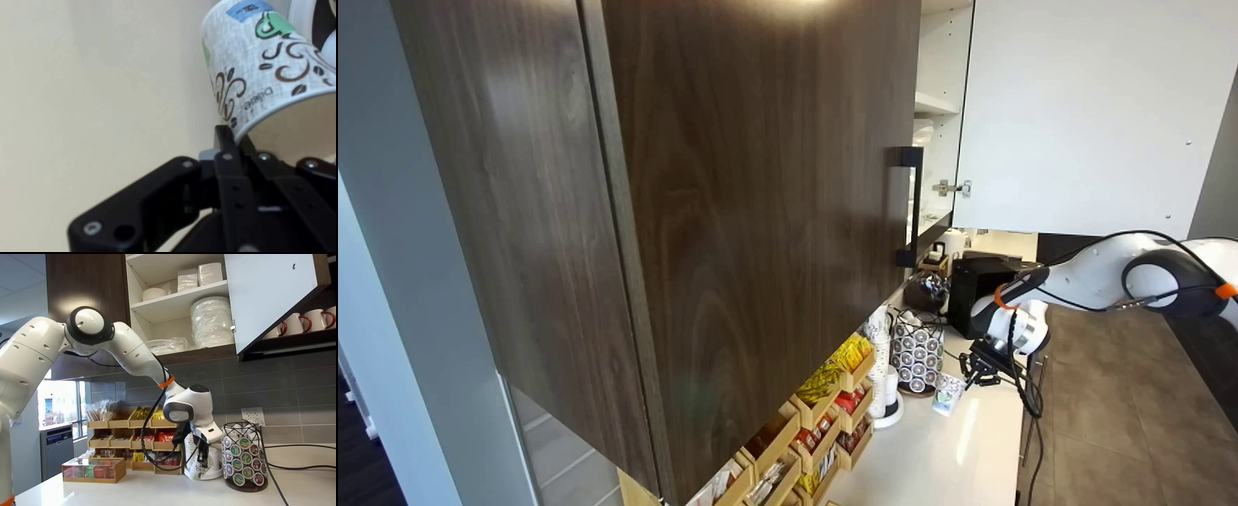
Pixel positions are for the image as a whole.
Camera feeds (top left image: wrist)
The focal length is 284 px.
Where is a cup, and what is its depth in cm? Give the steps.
Pixel: (256, 58)
Opposite edges: (233, 134), (312, 45)
Size in the image = √((312 - 233)² + (134 - 45)²) = 119 px
Physical size ≈ 6.5 cm
Distance from the camera = focal length · physical size / size in the image = 284 · 6.5 / 119 = 15.5 cm
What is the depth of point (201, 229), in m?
0.087
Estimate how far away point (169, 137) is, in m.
0.318
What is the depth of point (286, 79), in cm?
14.0
